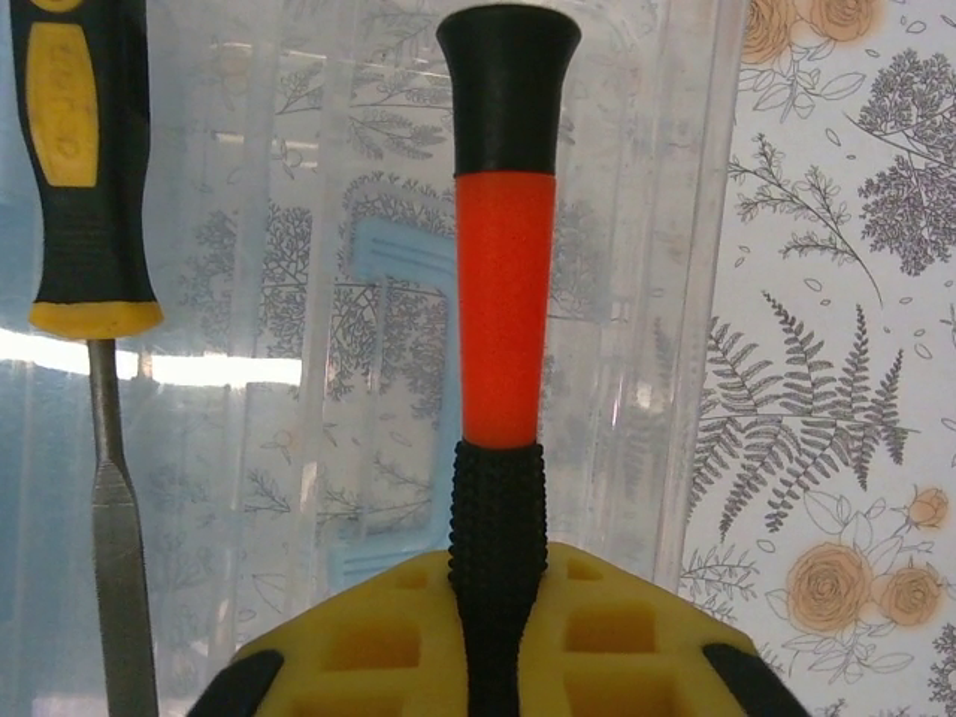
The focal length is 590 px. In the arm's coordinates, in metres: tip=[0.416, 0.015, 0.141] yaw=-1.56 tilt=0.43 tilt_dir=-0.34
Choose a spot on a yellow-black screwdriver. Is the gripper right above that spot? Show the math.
Yellow-black screwdriver: at (93, 194)
Spot straight below the gripper: (433, 442)
Error right in the picture ≈ -0.058 m
Error up in the picture ≈ 0.061 m
Picture right, in the arm's axes = (cos(yaw), sin(yaw)) = (cos(-1.56), sin(-1.56)) = (0.011, -1.000)
Picture up, in the arm's axes = (-sin(yaw), cos(yaw)) = (1.000, 0.011)
Move = error right × picture right + error up × picture up = -0.058 × (0.011, -1.000) + 0.061 × (1.000, 0.011) = (0.060, 0.059) m
New position = tip + move = (0.416, 0.015) + (0.060, 0.059) = (0.476, 0.074) m
Length of the move = √(0.060² + 0.059²) = 0.084 m
Lined up (within 0.02 m)? 0.084 ≥ 0.02, so no
